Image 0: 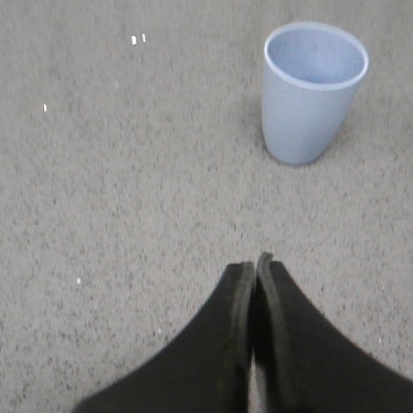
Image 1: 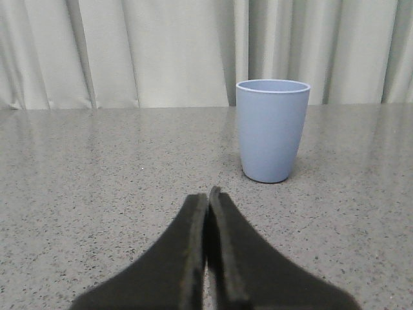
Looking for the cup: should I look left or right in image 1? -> Right
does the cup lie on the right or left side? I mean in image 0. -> Right
